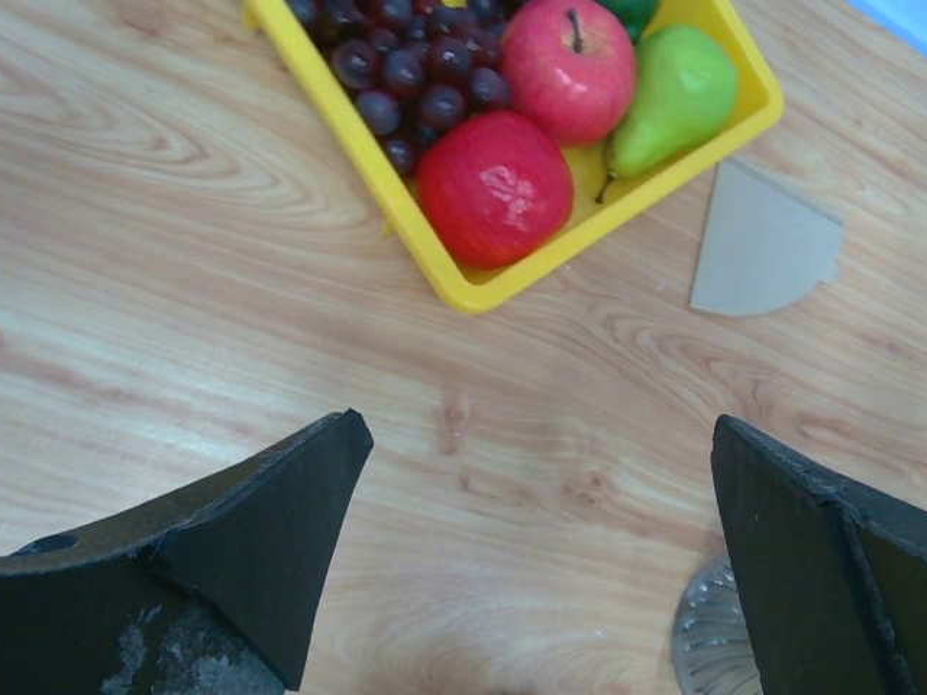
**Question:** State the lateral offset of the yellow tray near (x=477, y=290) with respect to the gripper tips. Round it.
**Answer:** Estimate: 0.03 meters left.

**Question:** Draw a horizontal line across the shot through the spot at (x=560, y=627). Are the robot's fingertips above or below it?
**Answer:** In the shot, the robot's fingertips are above the spot at (x=560, y=627).

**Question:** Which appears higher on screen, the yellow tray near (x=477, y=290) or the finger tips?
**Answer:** In the picture, the yellow tray near (x=477, y=290) appears higher than the finger tips.

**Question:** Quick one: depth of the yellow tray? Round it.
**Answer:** Depth: 0.29 meters.

